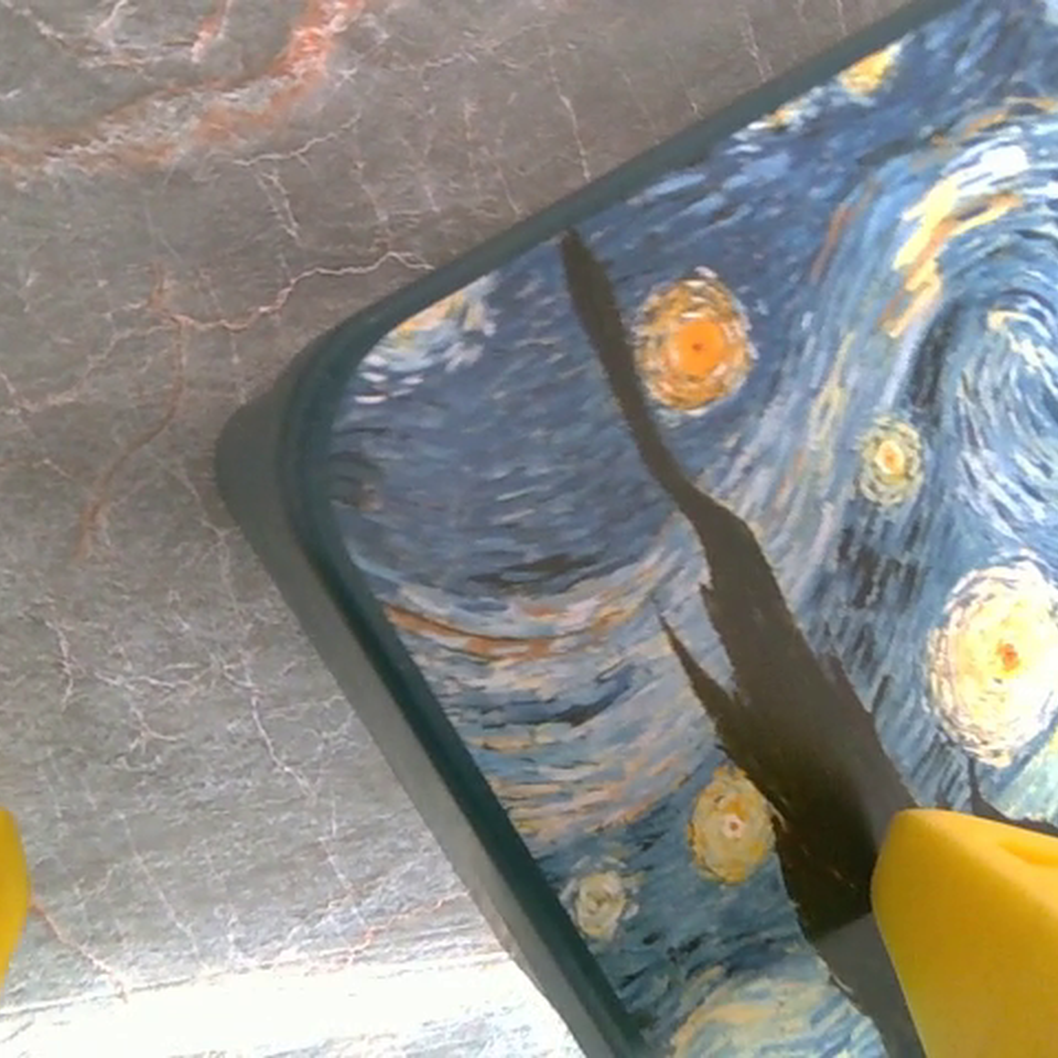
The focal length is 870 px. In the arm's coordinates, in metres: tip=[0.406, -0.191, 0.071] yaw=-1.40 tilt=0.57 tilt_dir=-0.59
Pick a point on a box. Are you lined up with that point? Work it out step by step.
Box: at (781, 441)
Where the gripper would land: (449, 851)
Gap right in the picture ≈ 0.030 m
Gap up in the picture ≈ 0.044 m
Picture right, in the arm's axes = (cos(yaw), sin(yaw)) = (cos(-1.40), sin(-1.40)) = (0.170, -0.985)
Picture up, in the arm's axes = (-sin(yaw), cos(yaw)) = (0.985, 0.170)
Move = gap right × picture right + gap up × picture up = 0.030 × (0.170, -0.985) + 0.044 × (0.985, 0.170) = (0.048, -0.022) m
New position = tip + move = (0.406, -0.191) + (0.048, -0.022) = (0.454, -0.213) m
Distance to move = √(0.048² + (-0.022)²) = 0.053 m
Lined up (within 0.02 m)? 0.053 ≥ 0.02, so no
